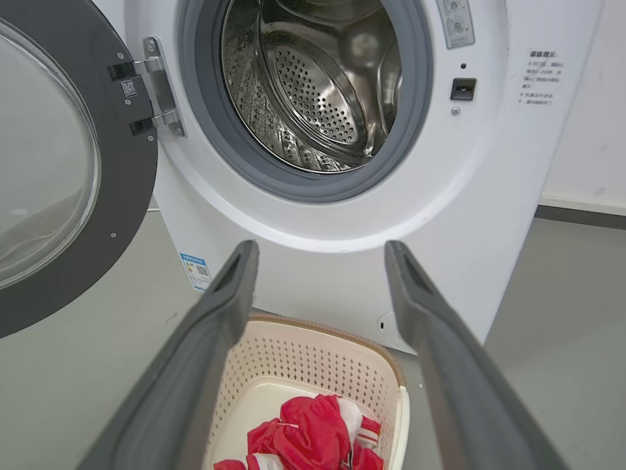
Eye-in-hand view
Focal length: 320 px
Q: Judging by depth only, is the spot at [68, 452] nearer to the viewer than the spot at [96, 359]? True or false?
A: True.
Q: Depth ordering question: the hinge located at [158, 85] in front of the spot at [616, 158] relative to the camera? True or false?
A: True.
Q: I'm trying to figure out how much farther back the spot at [330, 86] is than the spot at [166, 162]. Any idea? Answer in m. Leave out the unit.
A: 0.202
Q: Which is at a greater distance from the camera, the spot at [314, 317] or the spot at [452, 38]?
A: spot at [314, 317]
